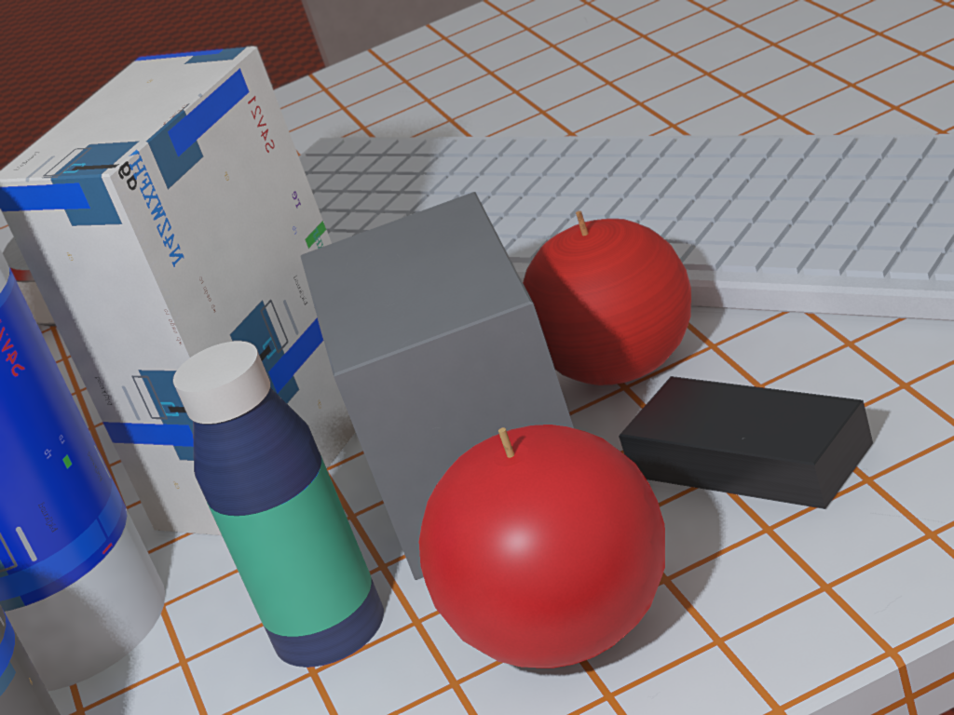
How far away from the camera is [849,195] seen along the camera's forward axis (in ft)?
2.664

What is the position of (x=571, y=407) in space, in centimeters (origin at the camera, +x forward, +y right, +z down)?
(76.6, 3.9, 2.0)

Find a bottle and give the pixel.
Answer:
[277,509]

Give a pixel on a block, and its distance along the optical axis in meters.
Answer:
[749,440], 0.673 meters

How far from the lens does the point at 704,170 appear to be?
2.860 feet

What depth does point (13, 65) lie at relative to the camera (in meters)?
3.844

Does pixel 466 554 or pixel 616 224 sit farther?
pixel 616 224

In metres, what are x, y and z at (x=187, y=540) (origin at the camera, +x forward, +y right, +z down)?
(0.767, -0.119, 0.075)

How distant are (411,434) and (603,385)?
13.1 centimetres

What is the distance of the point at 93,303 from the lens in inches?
28.00

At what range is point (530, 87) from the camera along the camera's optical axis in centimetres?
106.1

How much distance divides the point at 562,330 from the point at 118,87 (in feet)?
0.659

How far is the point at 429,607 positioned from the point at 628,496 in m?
0.113

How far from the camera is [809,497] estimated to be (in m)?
0.662

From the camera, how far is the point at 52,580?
685mm

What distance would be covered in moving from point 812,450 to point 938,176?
0.199m

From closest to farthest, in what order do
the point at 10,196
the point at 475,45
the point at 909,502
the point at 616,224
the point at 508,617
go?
1. the point at 508,617
2. the point at 909,502
3. the point at 10,196
4. the point at 616,224
5. the point at 475,45

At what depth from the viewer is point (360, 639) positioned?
2.202 ft

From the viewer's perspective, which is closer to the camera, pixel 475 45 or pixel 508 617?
pixel 508 617
